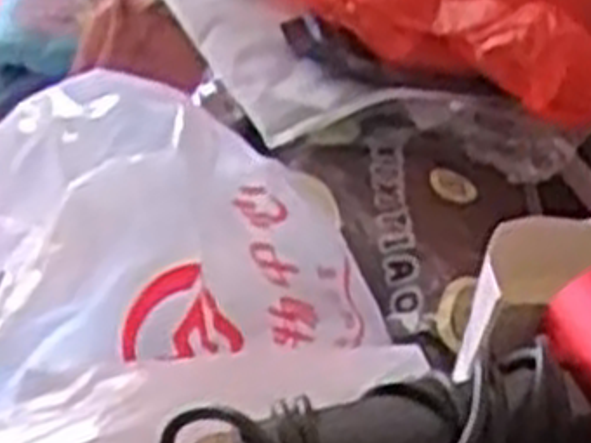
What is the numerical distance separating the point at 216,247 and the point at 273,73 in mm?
332

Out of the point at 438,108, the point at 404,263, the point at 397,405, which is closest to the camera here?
the point at 397,405

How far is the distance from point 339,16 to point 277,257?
32.6 centimetres

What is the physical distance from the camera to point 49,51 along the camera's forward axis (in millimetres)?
1245

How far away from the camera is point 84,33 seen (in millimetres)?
1239

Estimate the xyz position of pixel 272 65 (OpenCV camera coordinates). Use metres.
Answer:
(-0.019, -0.129, 1.149)

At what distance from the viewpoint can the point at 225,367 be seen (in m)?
0.78

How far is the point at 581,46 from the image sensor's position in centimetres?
107.7

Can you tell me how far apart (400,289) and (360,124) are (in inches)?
6.42

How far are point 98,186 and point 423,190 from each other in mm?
364

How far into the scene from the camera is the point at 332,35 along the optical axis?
1.15m

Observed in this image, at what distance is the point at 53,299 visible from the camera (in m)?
0.76

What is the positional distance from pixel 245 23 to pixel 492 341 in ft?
2.15

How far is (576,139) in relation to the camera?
3.603 ft

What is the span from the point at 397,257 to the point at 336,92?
18.3 cm

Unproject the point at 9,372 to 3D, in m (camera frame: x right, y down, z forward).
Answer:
(-0.152, 0.080, 0.746)

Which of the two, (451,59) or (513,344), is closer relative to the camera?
(513,344)

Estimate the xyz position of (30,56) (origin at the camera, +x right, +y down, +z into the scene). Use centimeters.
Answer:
(-23.8, -14.8, 124.5)

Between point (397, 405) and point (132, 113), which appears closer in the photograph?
point (397, 405)

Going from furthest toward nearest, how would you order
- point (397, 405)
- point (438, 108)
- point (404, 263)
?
point (438, 108) > point (404, 263) > point (397, 405)

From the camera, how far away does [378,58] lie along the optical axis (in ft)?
3.75

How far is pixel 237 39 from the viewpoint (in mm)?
1171

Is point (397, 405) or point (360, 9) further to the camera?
point (360, 9)
